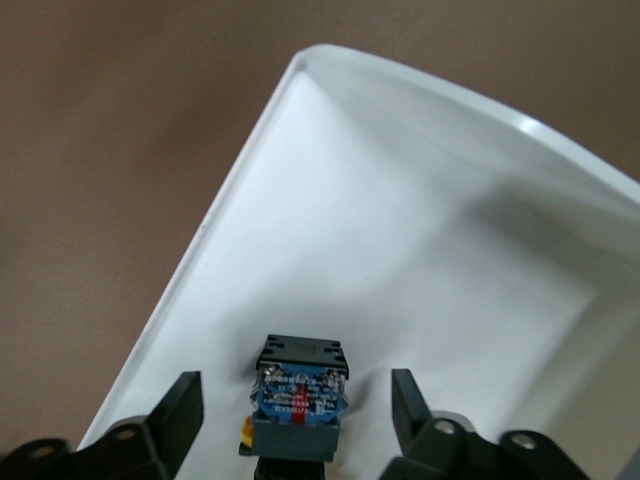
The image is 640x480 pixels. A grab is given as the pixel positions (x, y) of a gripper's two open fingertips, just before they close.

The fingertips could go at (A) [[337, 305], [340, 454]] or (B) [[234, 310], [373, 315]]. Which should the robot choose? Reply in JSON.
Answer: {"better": "A", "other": "misses"}

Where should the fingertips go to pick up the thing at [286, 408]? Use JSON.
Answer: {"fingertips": [[231, 376], [366, 384]]}

